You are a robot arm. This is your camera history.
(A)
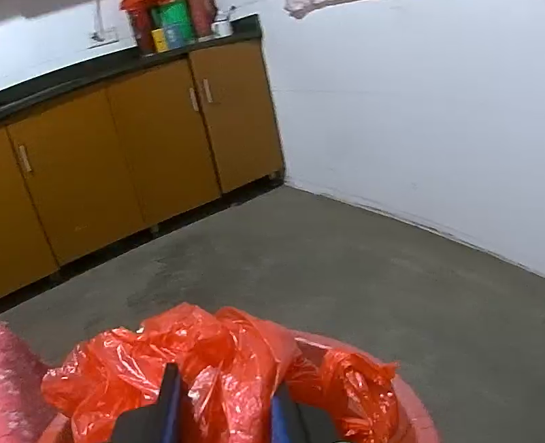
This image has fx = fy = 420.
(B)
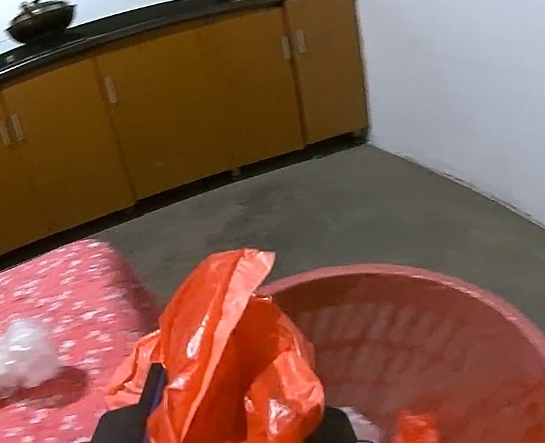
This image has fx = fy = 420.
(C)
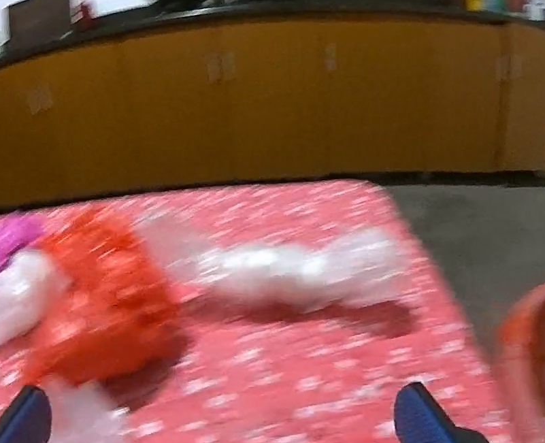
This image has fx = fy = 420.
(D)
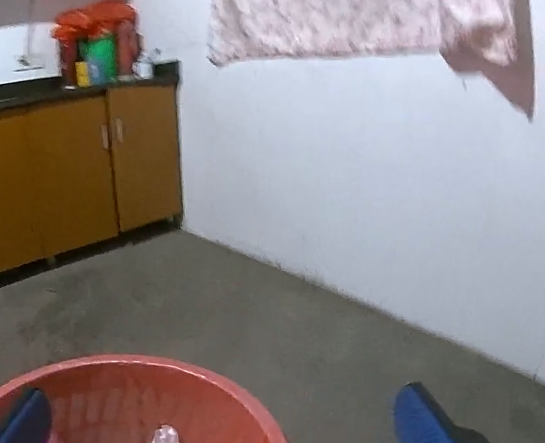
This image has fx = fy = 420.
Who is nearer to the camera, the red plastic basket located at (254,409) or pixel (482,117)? red plastic basket located at (254,409)
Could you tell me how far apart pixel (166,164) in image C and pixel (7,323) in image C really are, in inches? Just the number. 58.5
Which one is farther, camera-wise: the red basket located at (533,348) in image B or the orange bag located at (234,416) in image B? red basket
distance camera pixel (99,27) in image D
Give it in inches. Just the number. 71.9
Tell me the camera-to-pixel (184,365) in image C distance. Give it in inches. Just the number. 9.8
